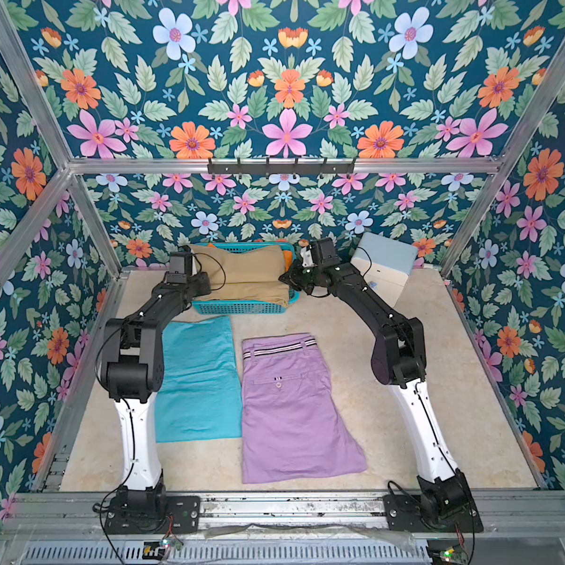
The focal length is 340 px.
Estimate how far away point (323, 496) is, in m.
0.78
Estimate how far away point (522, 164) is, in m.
0.91
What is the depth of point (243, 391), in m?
0.92
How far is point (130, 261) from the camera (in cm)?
125.3
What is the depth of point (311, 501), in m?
0.77
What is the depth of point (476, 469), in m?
0.81
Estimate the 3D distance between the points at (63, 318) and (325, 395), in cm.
75.9
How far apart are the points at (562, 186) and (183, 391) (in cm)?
103.1
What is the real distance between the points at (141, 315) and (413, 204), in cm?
88.2
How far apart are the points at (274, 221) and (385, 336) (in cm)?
59.8
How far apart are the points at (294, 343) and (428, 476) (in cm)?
46.1
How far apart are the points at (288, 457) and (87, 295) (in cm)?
78.8
